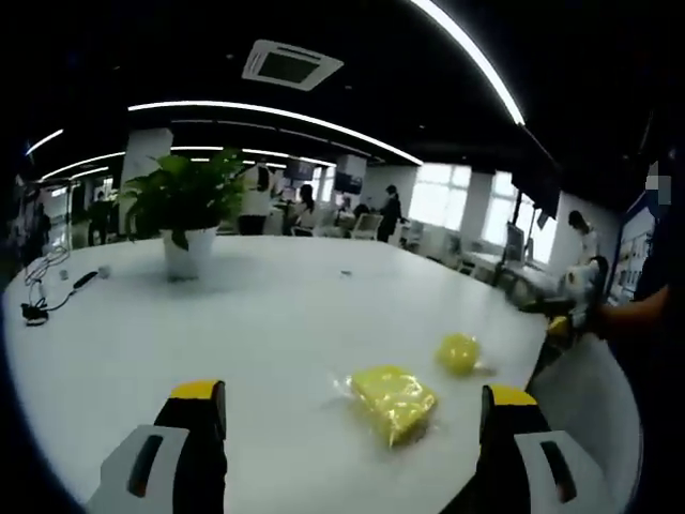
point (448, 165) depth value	4594 millimeters.
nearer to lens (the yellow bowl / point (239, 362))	Not visible.
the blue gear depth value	Blue gear not found.
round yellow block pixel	(458, 352)
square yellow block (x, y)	(393, 402)
